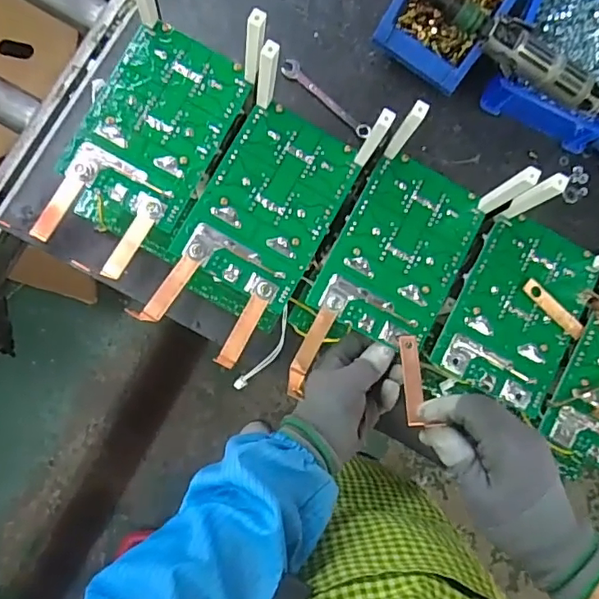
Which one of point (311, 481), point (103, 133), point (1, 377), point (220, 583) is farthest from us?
point (1, 377)

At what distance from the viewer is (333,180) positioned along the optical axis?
0.479m

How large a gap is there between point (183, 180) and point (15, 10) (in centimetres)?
54.7

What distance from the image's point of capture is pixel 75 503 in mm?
1221

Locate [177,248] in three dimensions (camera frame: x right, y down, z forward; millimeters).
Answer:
(-105, -44, 457)

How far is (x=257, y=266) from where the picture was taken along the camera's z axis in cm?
46.4

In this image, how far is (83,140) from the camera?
1.484ft

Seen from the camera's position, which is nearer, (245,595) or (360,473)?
(245,595)

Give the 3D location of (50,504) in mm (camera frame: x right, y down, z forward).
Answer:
(-572, 470, 1213)

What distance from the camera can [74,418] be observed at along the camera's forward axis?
1247mm

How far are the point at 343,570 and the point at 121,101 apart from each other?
1.428ft

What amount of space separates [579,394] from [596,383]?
24 mm

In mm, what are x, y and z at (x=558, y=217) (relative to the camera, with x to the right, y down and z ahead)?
(320, -101, 652)

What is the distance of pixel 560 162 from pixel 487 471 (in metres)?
0.443

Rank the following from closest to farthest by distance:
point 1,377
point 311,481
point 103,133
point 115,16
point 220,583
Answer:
point 220,583 < point 311,481 < point 103,133 < point 115,16 < point 1,377

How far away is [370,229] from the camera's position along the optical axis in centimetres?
47.8

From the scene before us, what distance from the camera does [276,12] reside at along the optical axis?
2.042 feet

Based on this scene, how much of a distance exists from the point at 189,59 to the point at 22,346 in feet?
3.247

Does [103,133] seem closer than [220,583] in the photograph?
No

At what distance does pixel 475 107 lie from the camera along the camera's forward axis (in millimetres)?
635

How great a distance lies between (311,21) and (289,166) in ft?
0.849

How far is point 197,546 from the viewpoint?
34.9 cm

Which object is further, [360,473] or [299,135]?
[360,473]
